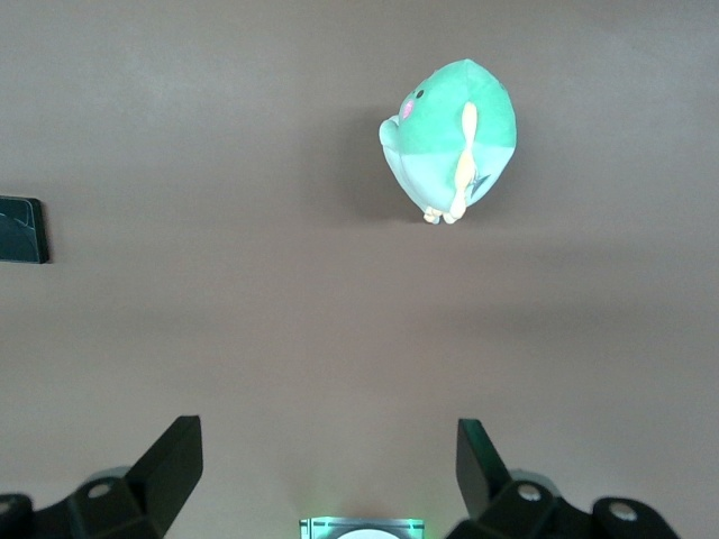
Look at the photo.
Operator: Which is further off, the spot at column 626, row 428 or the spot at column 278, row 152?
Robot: The spot at column 626, row 428
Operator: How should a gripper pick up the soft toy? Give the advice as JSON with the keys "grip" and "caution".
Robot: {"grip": "close gently around the sides of the rounded body", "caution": "avoid pulling on the small dangling parts"}
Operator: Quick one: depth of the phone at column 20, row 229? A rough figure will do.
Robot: 55 cm
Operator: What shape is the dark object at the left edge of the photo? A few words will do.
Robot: Flat rectangle, rounded corners
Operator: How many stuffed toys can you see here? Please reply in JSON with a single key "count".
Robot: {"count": 1}
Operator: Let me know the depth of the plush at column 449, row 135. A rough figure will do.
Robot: 35 cm
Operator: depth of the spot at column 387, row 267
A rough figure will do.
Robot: 57 cm
